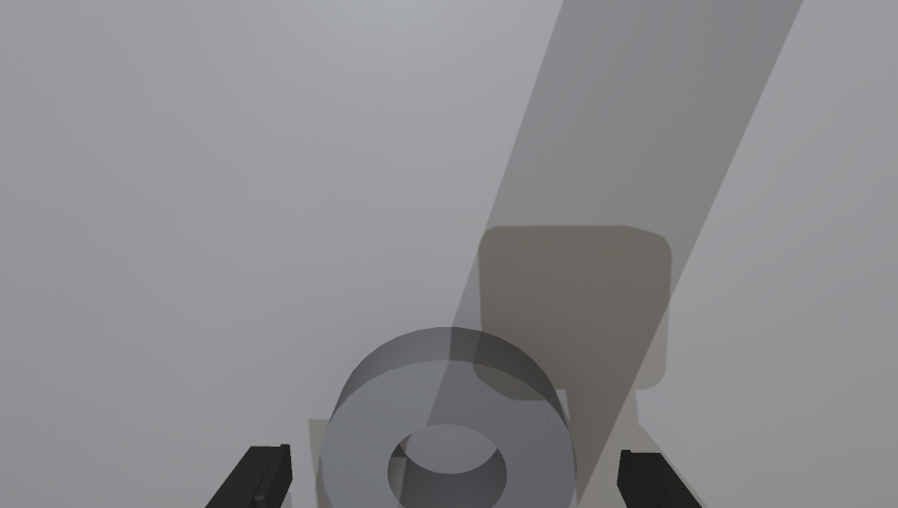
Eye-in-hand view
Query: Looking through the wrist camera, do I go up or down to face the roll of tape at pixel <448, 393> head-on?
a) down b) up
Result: b
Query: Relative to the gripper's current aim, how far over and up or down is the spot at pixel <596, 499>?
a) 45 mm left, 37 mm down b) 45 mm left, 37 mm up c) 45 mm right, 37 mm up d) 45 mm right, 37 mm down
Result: d
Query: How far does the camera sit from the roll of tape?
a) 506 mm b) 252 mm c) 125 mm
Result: c
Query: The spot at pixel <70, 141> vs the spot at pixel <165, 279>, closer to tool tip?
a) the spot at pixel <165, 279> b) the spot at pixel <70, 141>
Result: a
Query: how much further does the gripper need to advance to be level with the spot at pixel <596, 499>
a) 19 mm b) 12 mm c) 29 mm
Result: c
